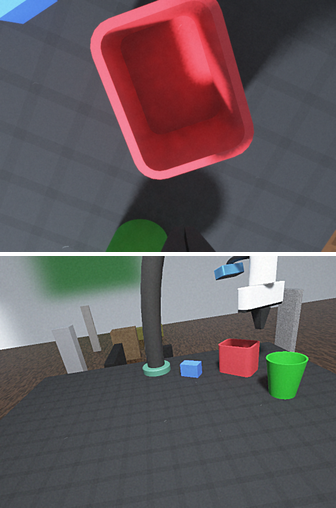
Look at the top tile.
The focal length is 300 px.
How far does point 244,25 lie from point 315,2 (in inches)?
2.21

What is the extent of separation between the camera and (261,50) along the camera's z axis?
0.781ft

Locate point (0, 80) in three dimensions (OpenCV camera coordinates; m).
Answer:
(-0.135, -0.037, 0.240)

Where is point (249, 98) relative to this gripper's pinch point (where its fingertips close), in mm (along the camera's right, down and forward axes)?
(60, -76, 111)

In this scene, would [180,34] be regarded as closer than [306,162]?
Yes

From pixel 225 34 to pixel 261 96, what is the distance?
0.341 feet

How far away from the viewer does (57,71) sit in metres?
0.239

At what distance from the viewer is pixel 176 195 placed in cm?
27.0

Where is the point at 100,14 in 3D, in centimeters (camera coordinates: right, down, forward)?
(-5.2, -8.5, 22.9)

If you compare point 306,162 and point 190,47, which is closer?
point 190,47

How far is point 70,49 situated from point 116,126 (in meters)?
0.071

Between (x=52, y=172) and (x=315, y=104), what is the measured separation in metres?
0.233

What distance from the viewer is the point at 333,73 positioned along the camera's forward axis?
0.244 metres

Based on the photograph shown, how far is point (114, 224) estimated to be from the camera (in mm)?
276

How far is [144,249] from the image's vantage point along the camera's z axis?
22.5 cm

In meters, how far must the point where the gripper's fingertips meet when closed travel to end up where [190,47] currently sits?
0.150

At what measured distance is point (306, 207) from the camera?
0.275m

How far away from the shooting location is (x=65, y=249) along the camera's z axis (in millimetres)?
282

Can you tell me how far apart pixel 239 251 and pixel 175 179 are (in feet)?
0.320

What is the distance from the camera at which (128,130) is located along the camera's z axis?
0.170 meters

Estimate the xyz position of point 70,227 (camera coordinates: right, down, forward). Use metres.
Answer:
(-0.090, 0.094, 0.276)

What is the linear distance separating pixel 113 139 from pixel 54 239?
0.375 feet

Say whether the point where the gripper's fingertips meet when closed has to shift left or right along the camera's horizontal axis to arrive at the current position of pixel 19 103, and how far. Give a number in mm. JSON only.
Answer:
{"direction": "left", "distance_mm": 130}
